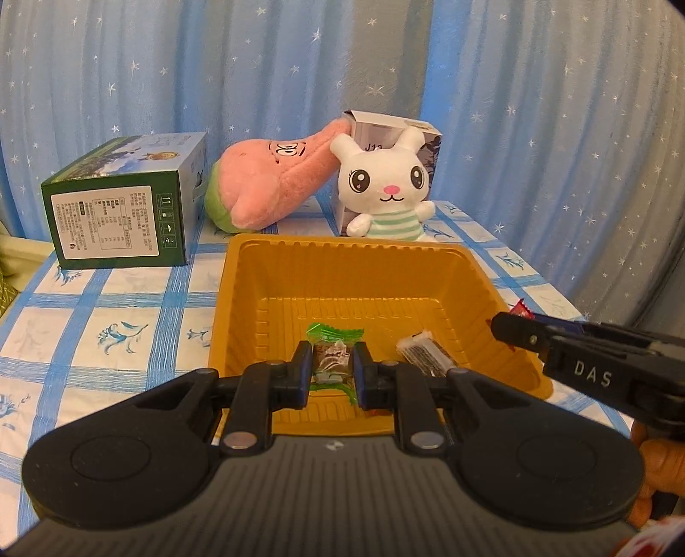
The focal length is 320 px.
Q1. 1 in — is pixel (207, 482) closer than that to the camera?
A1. no

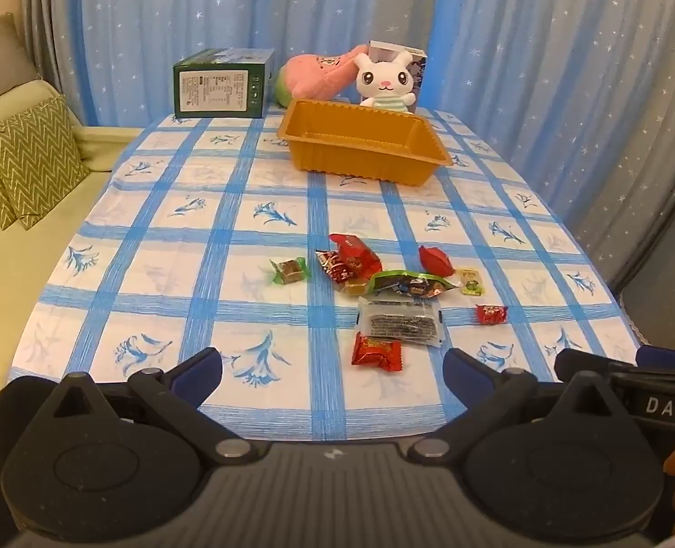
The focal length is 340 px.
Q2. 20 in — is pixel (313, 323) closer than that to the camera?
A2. yes

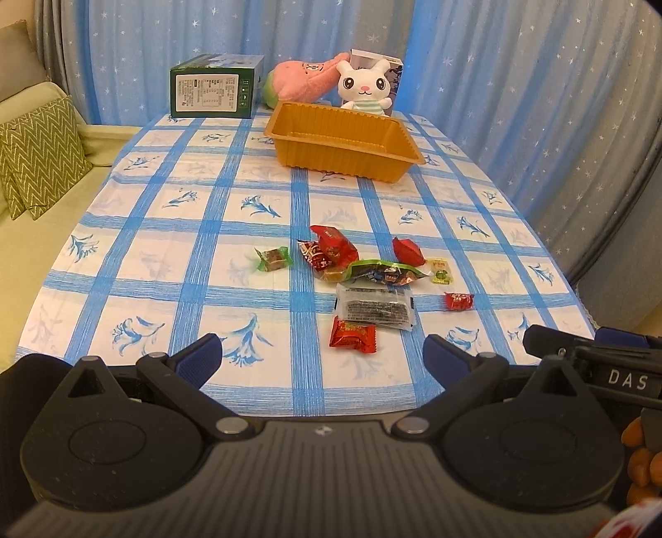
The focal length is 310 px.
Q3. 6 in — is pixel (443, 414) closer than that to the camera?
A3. yes

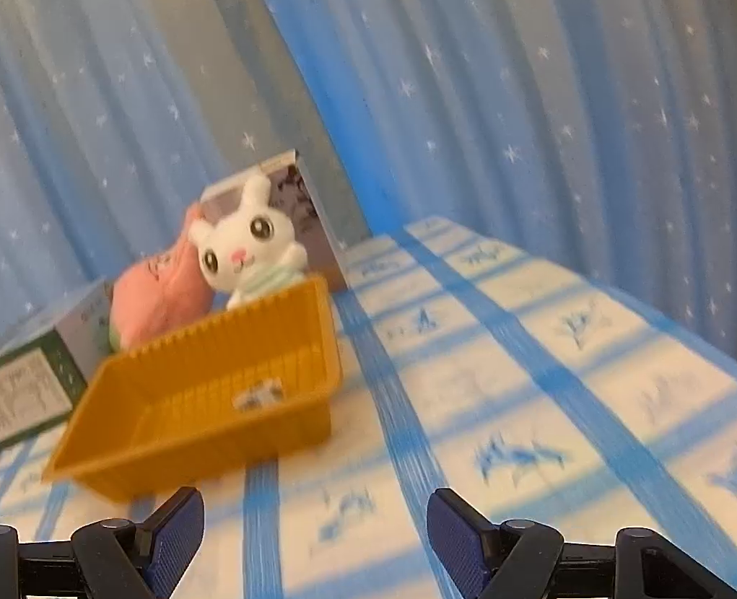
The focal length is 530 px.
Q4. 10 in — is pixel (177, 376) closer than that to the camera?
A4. no

